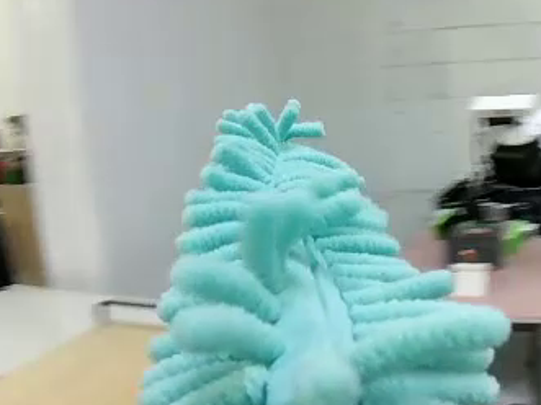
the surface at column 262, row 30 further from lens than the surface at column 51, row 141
Yes.

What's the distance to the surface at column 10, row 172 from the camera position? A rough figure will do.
7 ft.

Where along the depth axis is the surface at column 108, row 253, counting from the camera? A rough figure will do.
6 ft.

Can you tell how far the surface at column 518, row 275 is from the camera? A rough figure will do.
6 ft.

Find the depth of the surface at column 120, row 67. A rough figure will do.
7 ft.

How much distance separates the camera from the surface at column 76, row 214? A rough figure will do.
6 ft.

